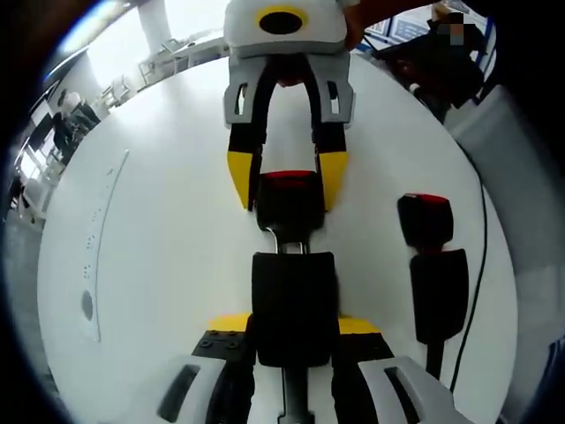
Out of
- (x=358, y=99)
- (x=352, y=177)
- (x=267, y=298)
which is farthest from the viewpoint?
(x=358, y=99)

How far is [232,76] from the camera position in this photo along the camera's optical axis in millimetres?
105

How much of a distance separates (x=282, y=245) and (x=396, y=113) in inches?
10.71

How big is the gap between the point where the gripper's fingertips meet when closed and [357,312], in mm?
47

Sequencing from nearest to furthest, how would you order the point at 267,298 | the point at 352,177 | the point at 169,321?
the point at 267,298, the point at 169,321, the point at 352,177

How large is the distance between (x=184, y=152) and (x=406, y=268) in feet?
0.882

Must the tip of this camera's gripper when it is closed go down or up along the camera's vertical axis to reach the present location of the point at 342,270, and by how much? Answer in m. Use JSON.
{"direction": "up", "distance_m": 0.024}

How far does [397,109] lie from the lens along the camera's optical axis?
0.227 meters

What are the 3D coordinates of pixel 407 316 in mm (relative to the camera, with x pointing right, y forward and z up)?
(95, 118, -74)

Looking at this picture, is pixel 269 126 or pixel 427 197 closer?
pixel 427 197

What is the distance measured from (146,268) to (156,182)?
0.340 ft

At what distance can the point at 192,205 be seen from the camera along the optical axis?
161 mm

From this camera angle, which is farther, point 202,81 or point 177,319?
point 202,81

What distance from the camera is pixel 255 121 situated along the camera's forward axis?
123mm

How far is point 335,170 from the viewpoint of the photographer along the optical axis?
13.0 cm

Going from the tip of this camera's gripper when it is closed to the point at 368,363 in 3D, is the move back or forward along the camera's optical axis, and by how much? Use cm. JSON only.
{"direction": "back", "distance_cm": 6.2}

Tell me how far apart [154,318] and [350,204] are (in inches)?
8.06

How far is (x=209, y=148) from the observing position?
191 mm

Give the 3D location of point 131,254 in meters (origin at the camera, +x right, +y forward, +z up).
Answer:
(-0.169, 0.142, -0.030)

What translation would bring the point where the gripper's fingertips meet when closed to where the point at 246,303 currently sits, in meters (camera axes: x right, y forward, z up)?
(-0.036, 0.012, 0.001)

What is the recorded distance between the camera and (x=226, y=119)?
0.120 m

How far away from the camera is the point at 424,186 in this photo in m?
0.166

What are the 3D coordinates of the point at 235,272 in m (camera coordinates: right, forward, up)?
(-0.043, 0.137, -0.036)

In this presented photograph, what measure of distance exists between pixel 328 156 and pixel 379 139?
0.391 feet

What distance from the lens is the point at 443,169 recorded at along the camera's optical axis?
0.178 metres

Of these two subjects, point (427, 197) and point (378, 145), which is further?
point (378, 145)

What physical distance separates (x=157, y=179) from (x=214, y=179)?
8.5 centimetres
